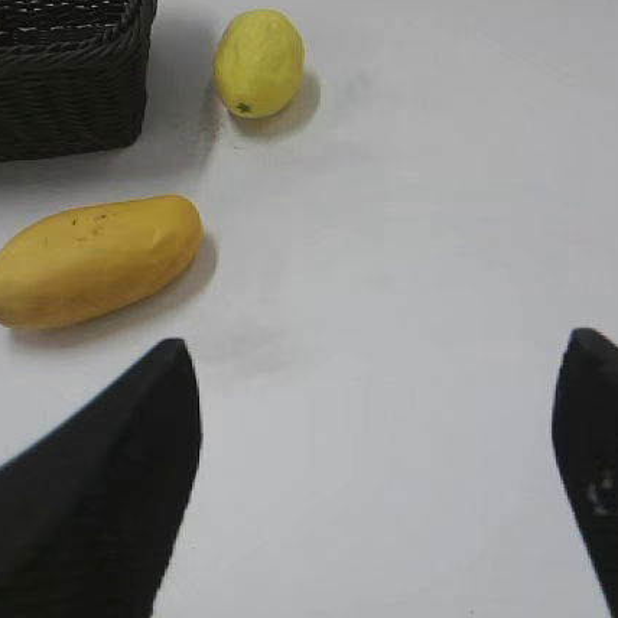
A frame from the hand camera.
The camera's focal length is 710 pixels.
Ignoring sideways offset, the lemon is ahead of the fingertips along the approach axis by 373 millimeters.
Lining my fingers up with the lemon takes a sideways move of 73 millimeters left.
